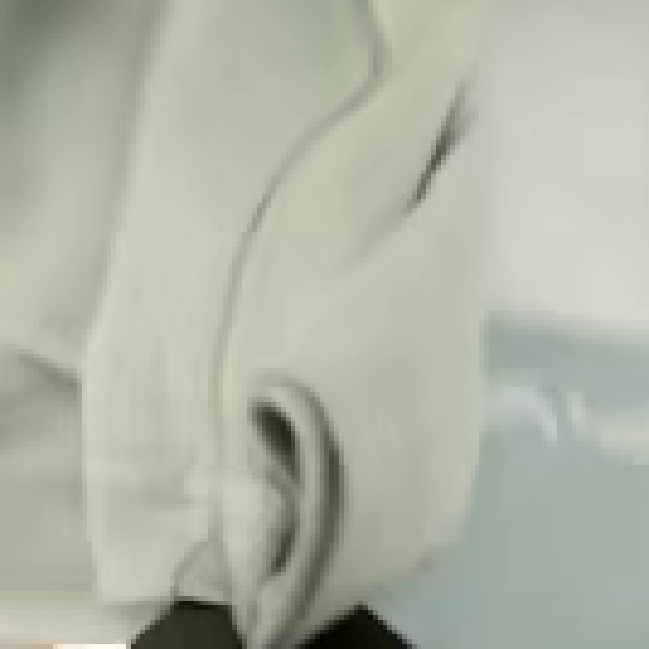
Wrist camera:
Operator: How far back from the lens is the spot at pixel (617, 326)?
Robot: ~10 in
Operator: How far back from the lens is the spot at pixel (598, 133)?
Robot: ~9 in
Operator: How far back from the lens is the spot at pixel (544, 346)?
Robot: ~10 in
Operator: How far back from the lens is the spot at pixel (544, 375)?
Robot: ~10 in
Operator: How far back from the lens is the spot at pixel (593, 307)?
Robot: ~10 in
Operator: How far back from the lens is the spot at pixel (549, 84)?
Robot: ~9 in
